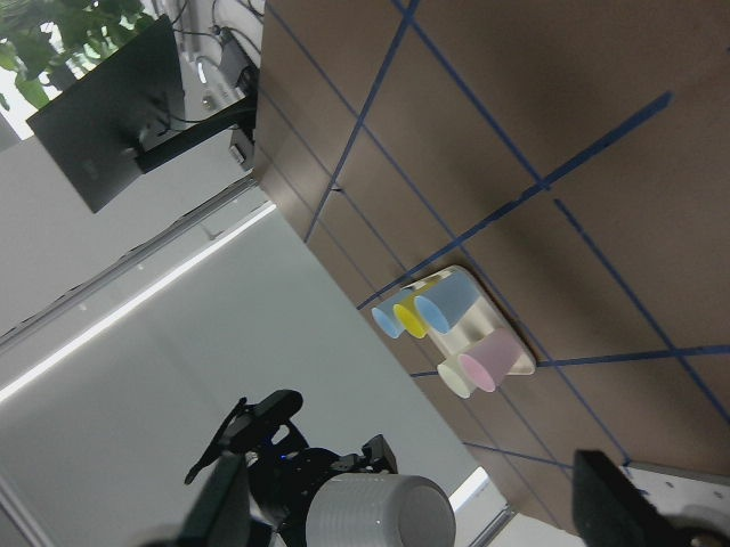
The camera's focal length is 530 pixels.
<question>Which one is closer up, the surface at (511, 259) or the surface at (375, 259)?</question>
<answer>surface at (511, 259)</answer>
<question>Estimate the real-world distance between the surface at (546, 170) and the surface at (655, 409). (Unit: mm) No need to be exact. Number only.</question>
<answer>355</answer>
<question>Estimate how far from the lens the surface at (546, 170) is. (Unit: mm) No need to be exact. Number only.</question>
<answer>570</answer>
<question>Estimate how far from the lens the surface at (691, 241) is. (Unit: mm) No need to be exact. Number only.</question>
<answer>480</answer>
<question>Would the surface at (102, 288) be farther from the viewpoint than the surface at (371, 91)?</question>
<answer>yes</answer>
<question>I'd like the distance from the camera to the surface at (655, 409). (Unit: mm) No need to be exact. Number only.</question>
<answer>682</answer>
<question>Say how far the surface at (371, 91) is from the surface at (102, 288). (Unit: mm) No need to be exact. Number only.</question>
<answer>982</answer>
